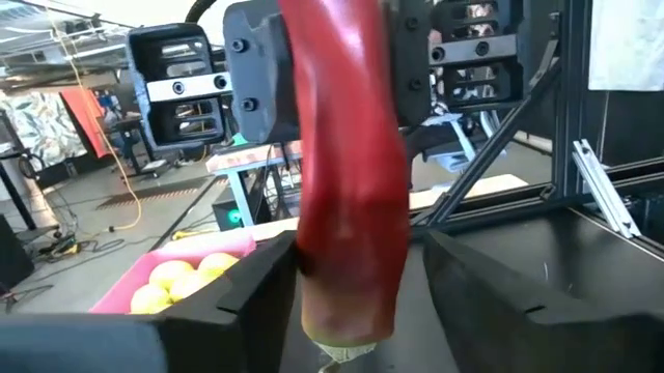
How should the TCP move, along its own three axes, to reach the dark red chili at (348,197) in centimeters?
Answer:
Left: 0.6cm, then up: 2.1cm, then back: 1.0cm.
